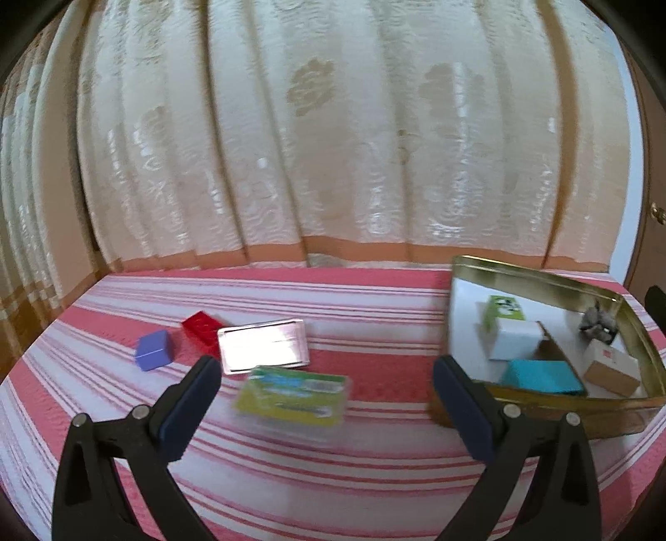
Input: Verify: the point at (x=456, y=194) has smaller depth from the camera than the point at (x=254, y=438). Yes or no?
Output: no
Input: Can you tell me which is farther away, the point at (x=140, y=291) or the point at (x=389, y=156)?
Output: the point at (x=140, y=291)
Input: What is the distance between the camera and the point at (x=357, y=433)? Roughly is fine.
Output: 156 mm
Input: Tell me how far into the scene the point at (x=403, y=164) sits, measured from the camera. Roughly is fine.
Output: 311 mm
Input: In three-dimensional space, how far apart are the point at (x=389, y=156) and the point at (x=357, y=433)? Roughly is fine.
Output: 300 mm
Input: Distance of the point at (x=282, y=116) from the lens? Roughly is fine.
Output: 307 mm
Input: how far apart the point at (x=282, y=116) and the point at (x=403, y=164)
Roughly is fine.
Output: 187 mm
